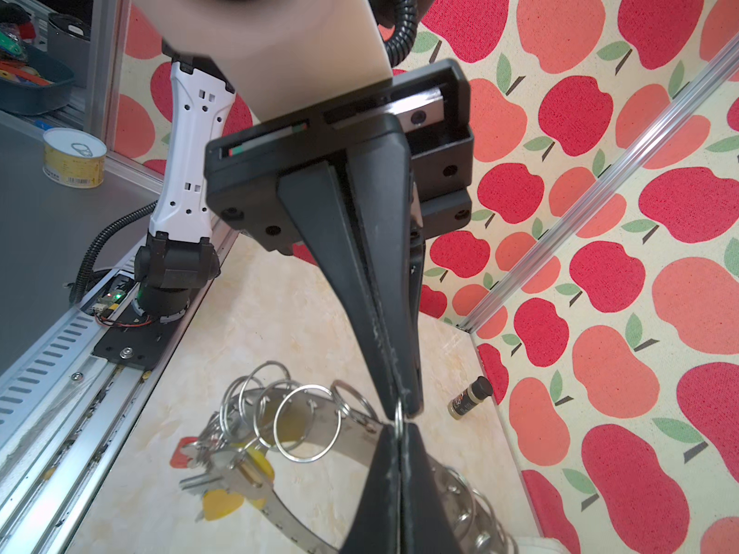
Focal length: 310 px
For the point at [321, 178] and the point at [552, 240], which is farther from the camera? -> point at [552, 240]
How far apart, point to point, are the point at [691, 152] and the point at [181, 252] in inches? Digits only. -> 38.5
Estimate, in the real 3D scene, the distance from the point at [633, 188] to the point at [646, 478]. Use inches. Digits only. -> 22.9
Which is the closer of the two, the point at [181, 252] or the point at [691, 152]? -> point at [181, 252]
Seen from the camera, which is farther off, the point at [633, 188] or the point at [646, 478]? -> point at [633, 188]
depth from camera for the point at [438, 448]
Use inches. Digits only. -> 24.0
